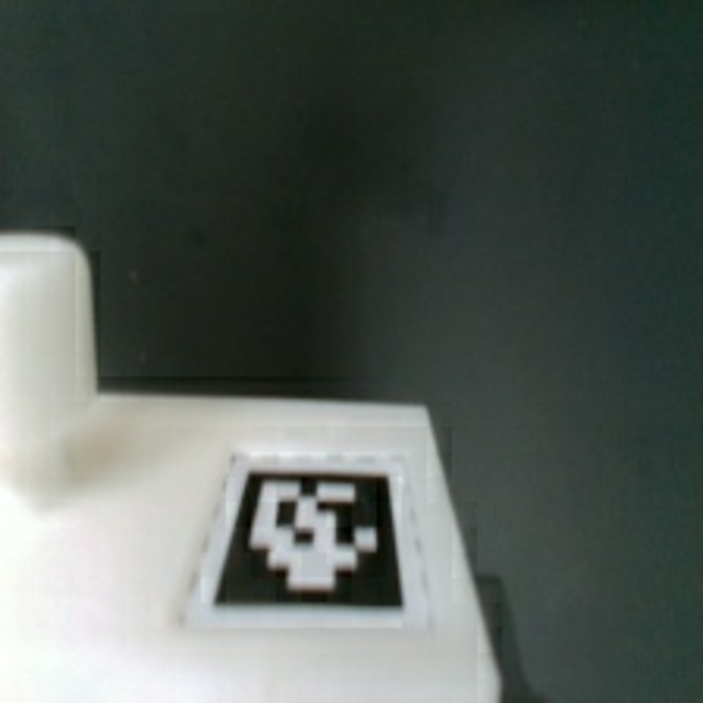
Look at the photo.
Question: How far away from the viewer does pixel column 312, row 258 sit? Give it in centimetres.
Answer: 13.0cm

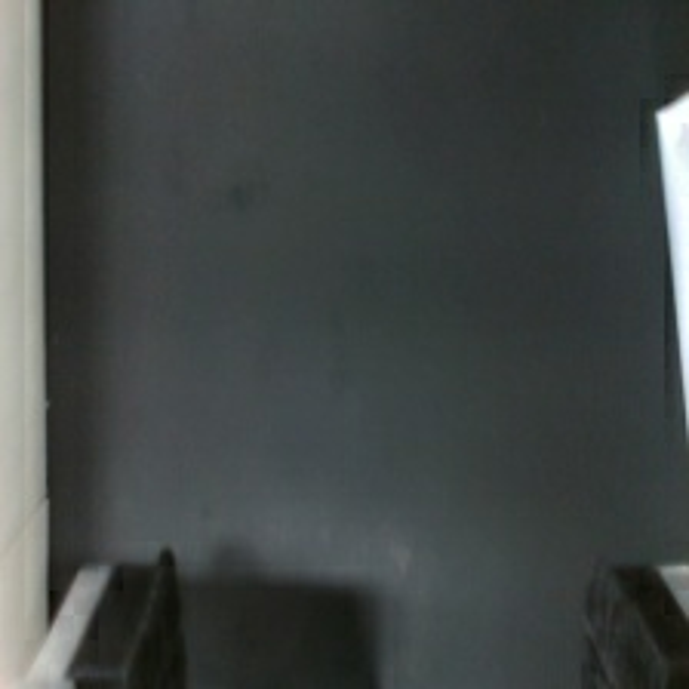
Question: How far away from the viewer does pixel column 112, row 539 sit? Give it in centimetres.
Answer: 16.1cm

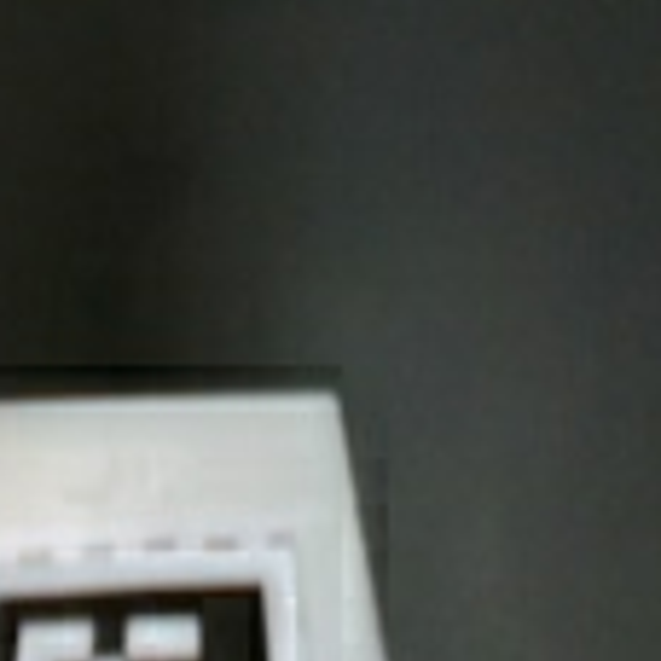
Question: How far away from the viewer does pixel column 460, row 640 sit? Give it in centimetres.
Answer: 14.6cm

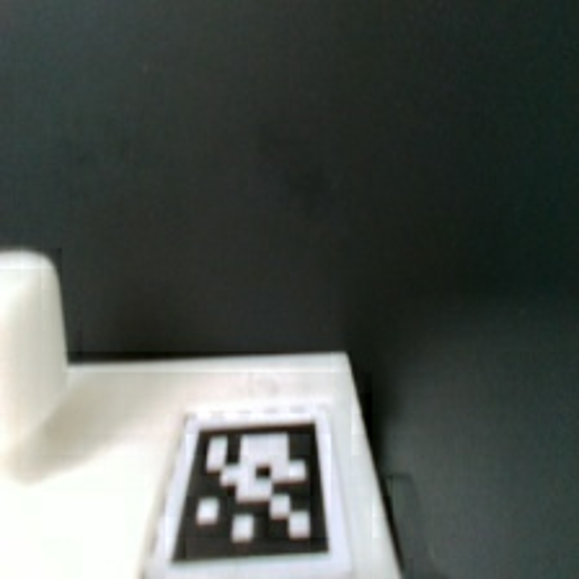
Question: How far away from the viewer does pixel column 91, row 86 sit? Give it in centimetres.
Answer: 7.9cm

